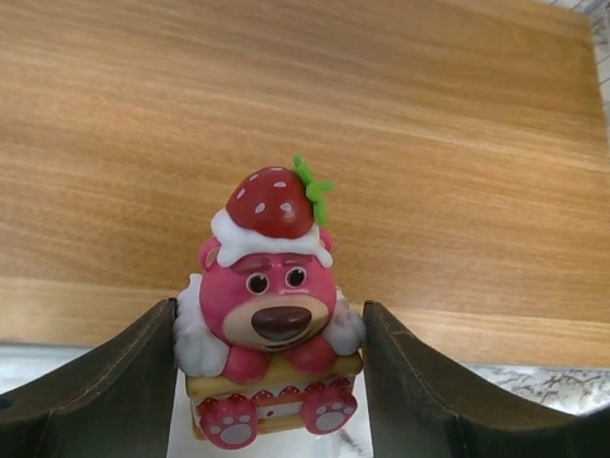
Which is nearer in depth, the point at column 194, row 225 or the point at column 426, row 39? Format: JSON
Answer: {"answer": "point at column 194, row 225"}
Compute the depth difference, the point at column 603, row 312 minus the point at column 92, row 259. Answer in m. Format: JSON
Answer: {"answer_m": 0.063}
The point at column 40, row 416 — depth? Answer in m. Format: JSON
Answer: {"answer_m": 0.065}
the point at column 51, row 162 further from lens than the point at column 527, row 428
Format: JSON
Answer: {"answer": true}
